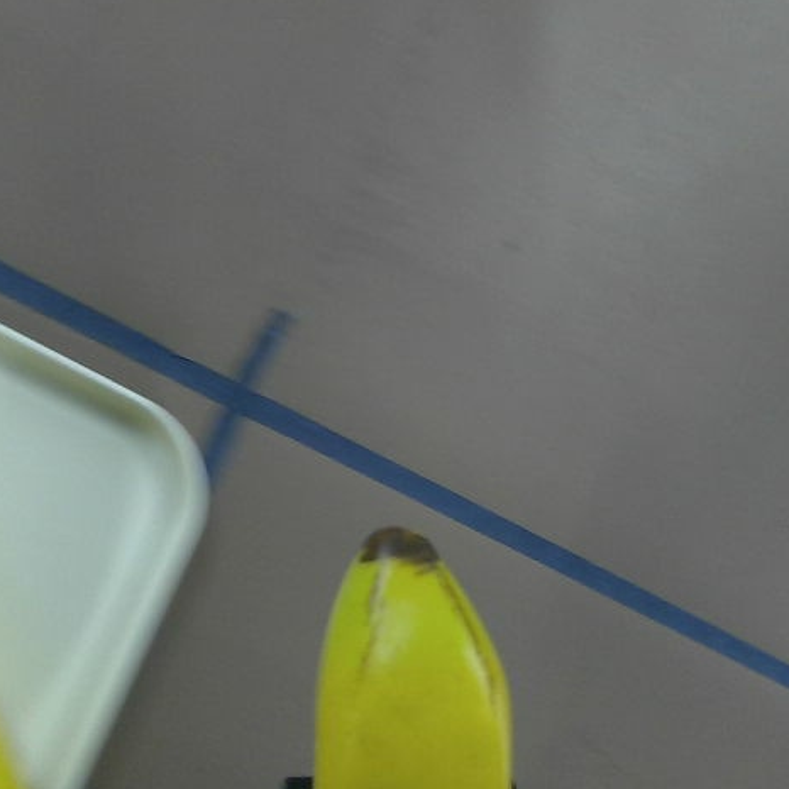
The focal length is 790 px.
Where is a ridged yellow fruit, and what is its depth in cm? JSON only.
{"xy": [412, 705], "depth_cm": 12.7}
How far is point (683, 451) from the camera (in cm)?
33.4
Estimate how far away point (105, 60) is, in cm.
28.3
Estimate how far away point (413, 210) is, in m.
0.310
